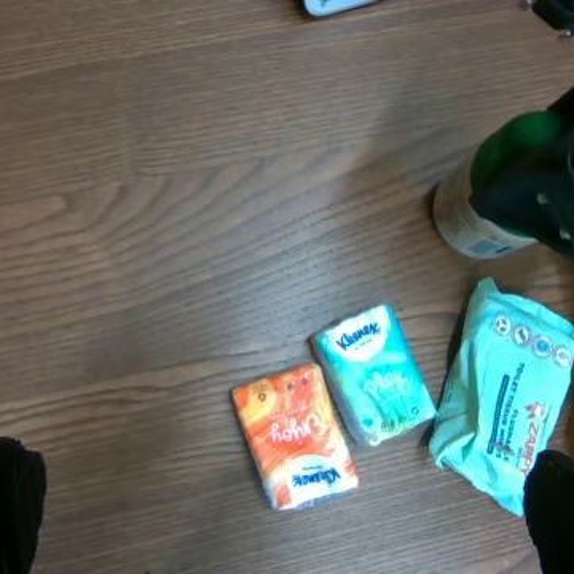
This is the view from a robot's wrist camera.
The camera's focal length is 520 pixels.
Q: Suppose a half-photo thumbnail must include the teal wipes pack seen at (507,381). Which half, right or left, should it show? Answer in JSON.
A: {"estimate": "right"}
Q: Scanning the photo from the right edge inward, does the teal wipes pack seen at (507,381) show up earlier than the teal tissue pack seen at (362,349)? Answer in JSON.
A: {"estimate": "yes"}
Q: If the teal tissue pack seen at (362,349) were moved to the opposite side of the gripper, would it then be to the right of the gripper from the camera's view? Answer in JSON.
A: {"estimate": "no"}
